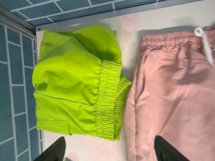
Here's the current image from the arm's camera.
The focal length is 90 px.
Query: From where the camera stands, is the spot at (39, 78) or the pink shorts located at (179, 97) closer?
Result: The pink shorts located at (179, 97)
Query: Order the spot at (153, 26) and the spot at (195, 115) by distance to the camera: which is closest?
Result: The spot at (195, 115)
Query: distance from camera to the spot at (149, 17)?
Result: 26 centimeters
